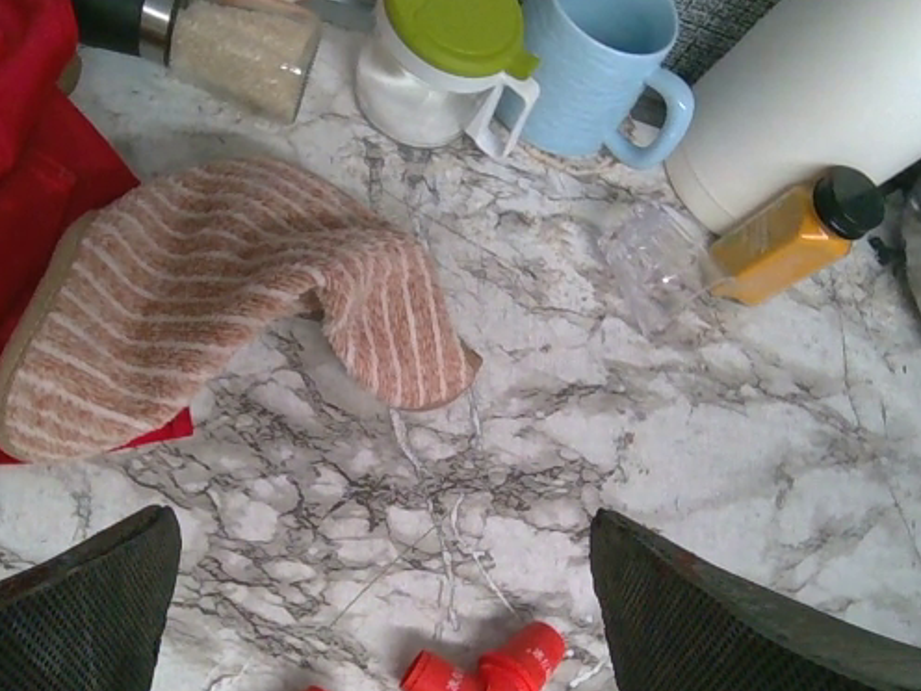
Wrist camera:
If the robot kept only the right half of the image, would the spice jar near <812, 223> still be visible? yes
If this image had been mistakenly mirrored left-to-right, on which side of the spice jar would the blue mug appear, right or left? right
Would shoving the striped cloth near <214, 251> leftward bring it closer to the middle of the picture? no
With the picture turned half a revolution, where would the blue mug lie relative to the gripper, left or right? left
In standard image coordinates, is the x value of the striped cloth near <214, 251> greater than half the image width? no
